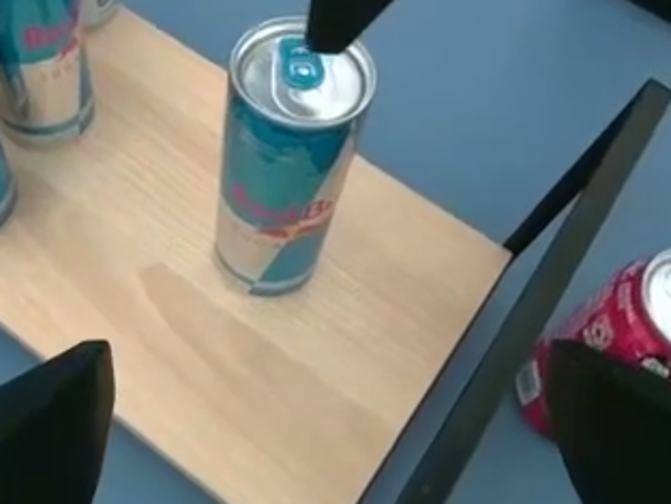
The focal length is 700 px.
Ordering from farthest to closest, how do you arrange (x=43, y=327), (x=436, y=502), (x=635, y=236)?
(x=635, y=236), (x=43, y=327), (x=436, y=502)

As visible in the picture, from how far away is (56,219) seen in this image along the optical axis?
33.4cm

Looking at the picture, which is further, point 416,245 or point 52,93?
point 416,245

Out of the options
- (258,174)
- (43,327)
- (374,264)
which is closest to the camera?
(258,174)

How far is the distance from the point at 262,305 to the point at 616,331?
158 millimetres

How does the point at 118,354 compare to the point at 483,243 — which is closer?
the point at 118,354

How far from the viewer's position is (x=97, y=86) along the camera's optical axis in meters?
0.378

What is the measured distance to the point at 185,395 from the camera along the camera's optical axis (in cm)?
30.8

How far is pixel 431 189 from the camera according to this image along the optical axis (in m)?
0.470

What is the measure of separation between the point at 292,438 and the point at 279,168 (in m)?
0.136

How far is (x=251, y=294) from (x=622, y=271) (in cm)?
16.9

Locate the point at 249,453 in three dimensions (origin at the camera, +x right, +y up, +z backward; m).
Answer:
(-0.038, -0.089, -0.304)

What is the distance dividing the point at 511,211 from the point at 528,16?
0.640 ft

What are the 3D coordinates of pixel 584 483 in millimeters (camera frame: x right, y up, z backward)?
(34, -32, -99)

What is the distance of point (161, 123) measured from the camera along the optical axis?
1.231 feet

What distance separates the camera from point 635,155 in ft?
0.838

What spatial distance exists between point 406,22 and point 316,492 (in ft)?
1.231

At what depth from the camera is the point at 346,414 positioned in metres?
0.323

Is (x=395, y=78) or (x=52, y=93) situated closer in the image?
(x=52, y=93)

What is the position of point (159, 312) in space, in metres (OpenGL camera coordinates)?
(-0.084, -0.029, -0.324)

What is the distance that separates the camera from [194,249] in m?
0.343

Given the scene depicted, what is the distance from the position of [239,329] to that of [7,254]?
0.118 meters

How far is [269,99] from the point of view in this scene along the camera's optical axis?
220 mm
